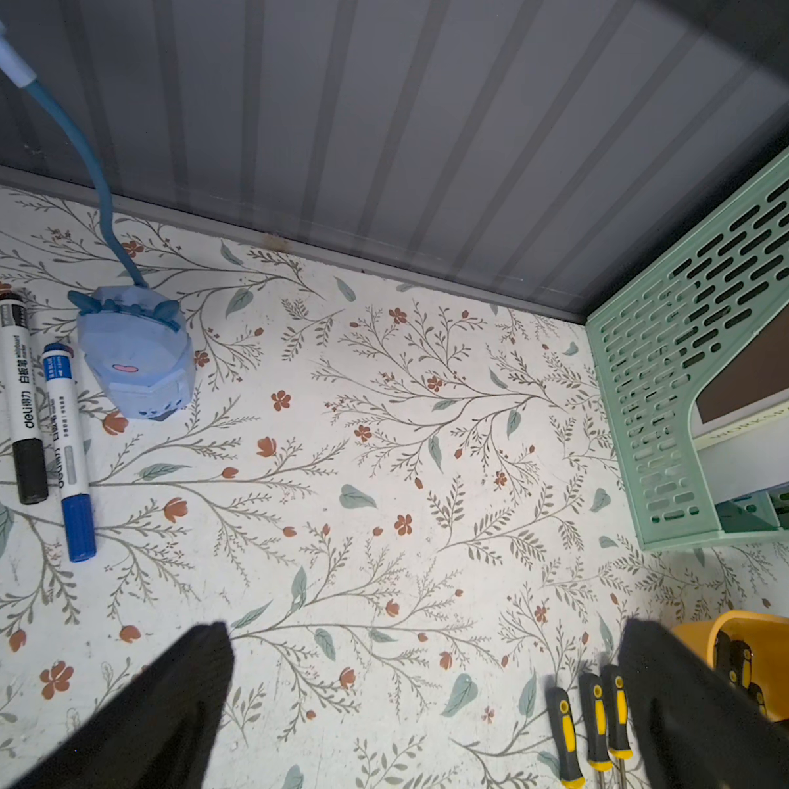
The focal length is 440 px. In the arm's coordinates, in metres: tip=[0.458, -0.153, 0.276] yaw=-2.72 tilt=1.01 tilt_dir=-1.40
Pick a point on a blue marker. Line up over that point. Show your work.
Blue marker: pixel (67, 434)
Where the gripper would land: (284, 648)
Gap right in the picture: about -0.156 m
Gap up in the picture: about 0.116 m
Picture right, in the arm's axes = (cos(yaw), sin(yaw)) = (cos(-2.72), sin(-2.72)) = (-0.912, -0.409)
Picture up, in the arm's axes = (-sin(yaw), cos(yaw)) = (0.409, -0.912)
Move = gap right * picture right + gap up * picture up = -0.156 * (-0.912, -0.409) + 0.116 * (0.409, -0.912) = (0.190, -0.042) m
Target = tip + move = (0.458, -0.153) + (0.190, -0.042) = (0.648, -0.195) m
Length of the move = sqrt(0.190^2 + (-0.042)^2) = 0.195 m
Already lined up (within 0.02 m)? 0.195 >= 0.02, so no
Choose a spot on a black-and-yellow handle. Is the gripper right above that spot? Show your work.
Black-and-yellow handle: pixel (558, 699)
Where the gripper would land: (284, 648)
Gap right in the picture: about 0.211 m
Gap up in the picture: about -0.035 m
Picture right, in the arm's axes = (cos(yaw), sin(yaw)) = (cos(-2.72), sin(-2.72)) = (-0.912, -0.409)
Picture up, in the arm's axes = (-sin(yaw), cos(yaw)) = (0.409, -0.912)
Move = gap right * picture right + gap up * picture up = 0.211 * (-0.912, -0.409) + (-0.035) * (0.409, -0.912) = (-0.207, -0.054) m
Target = tip + move = (0.458, -0.153) + (-0.207, -0.054) = (0.251, -0.207) m
Length of the move = sqrt((-0.207)^2 + (-0.054)^2) = 0.214 m
Lined up (within 0.02 m)? 0.214 >= 0.02, so no
